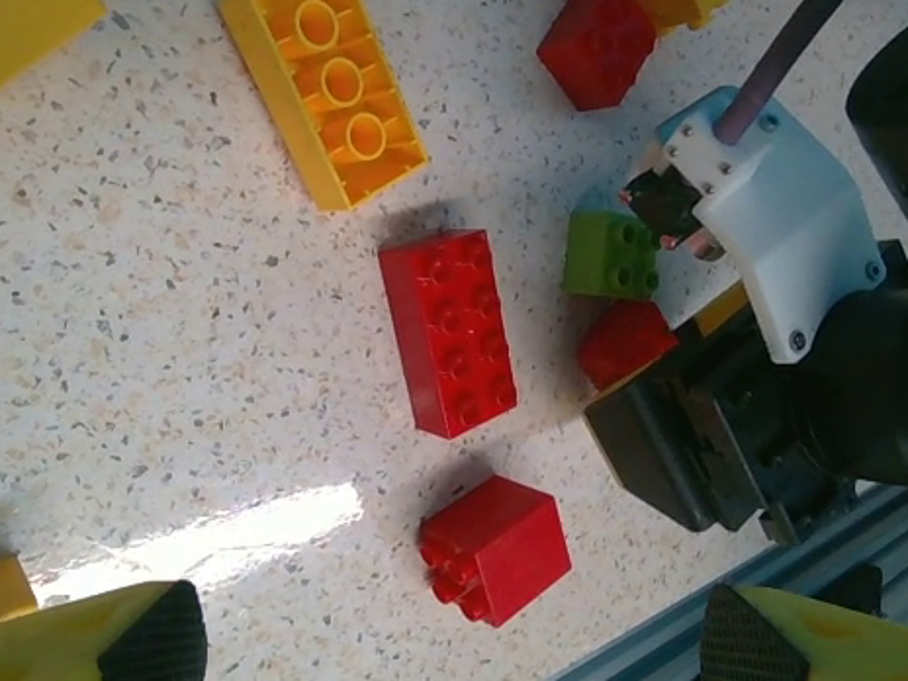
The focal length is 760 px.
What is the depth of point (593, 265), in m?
0.29
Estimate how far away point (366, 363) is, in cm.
25.1
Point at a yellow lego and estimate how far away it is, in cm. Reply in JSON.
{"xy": [327, 77], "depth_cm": 21.1}
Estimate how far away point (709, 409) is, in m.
0.21
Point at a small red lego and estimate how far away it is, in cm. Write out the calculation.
Location: (492, 550)
Edges: (432, 592), (557, 510)
Apparent size = √((557 − 432)² + (592 − 510)²) = 149 px
Real size ≈ 5.3 cm
Distance from the camera = focal length × real size ÷ apparent size = 760 × 5.3 ÷ 149 = 27.0 cm
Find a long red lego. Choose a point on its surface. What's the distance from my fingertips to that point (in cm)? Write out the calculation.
Where the fingertips would meet: pixel (452, 623), depth ≈ 9.3 cm
Long red lego: pixel (447, 331), depth ≈ 24.1 cm
Forward = object depth − fingertip depth = 24.1 − 9.3 = 14.8 cm
Right of the fingertips ≈ 0.0 cm
Down from the fingertips ≈ -3.8 cm
Distance = √(forward² + right² + down²) = √(14.8² + 0.0² + (-3.8)²) = 15.3 cm
